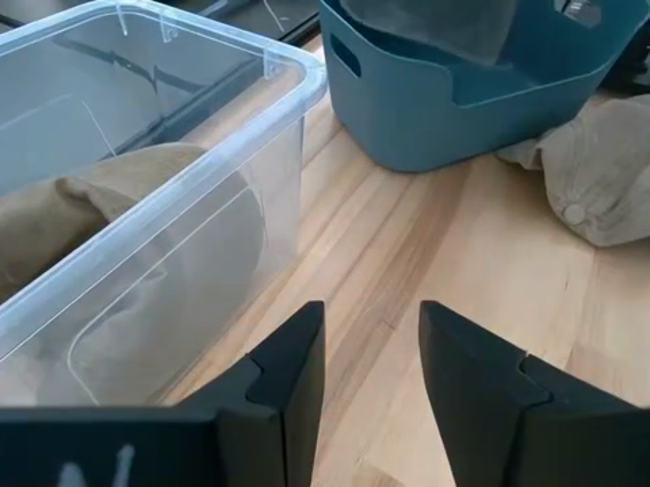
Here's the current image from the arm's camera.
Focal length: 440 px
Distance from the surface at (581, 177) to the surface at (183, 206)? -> 33.6 centimetres
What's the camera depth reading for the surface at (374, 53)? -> 31.4 centimetres
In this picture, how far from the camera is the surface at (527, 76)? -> 48.6 centimetres
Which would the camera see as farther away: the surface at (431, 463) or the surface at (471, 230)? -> the surface at (471, 230)
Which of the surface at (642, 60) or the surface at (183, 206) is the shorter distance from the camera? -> the surface at (183, 206)
